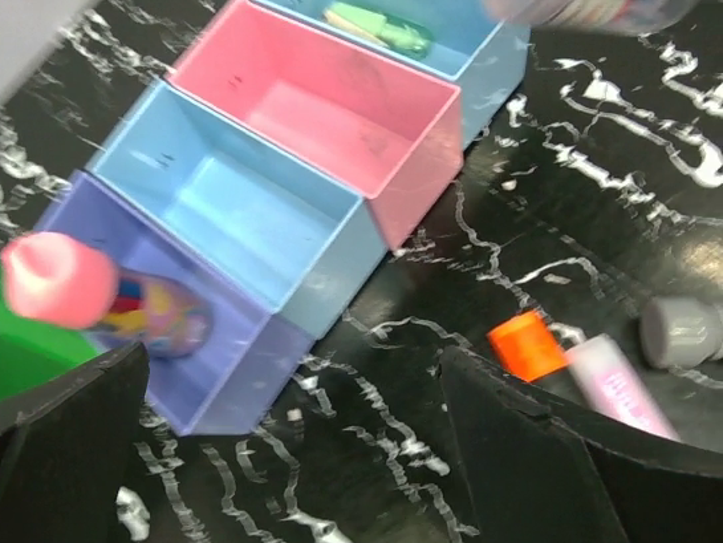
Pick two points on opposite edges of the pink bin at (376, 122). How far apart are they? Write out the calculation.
Actual span: about 18.2 cm
Opposite edges: (219, 13), (447, 184)
Span in pixels = sqrt((447 - 219)^2 + (184 - 13)^2) = 285 px
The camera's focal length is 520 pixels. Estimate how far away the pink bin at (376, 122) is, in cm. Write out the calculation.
Distance = focal length * actual span / span in pixels = 520 * 18.2 / 285 = 33.2 cm
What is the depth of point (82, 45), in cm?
49.6
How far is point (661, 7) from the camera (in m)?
0.156
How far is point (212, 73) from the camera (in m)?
0.344
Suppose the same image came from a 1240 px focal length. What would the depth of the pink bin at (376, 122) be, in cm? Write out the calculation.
Distance = focal length * actual span / span in pixels = 1240 * 18.2 / 285 = 79.2 cm
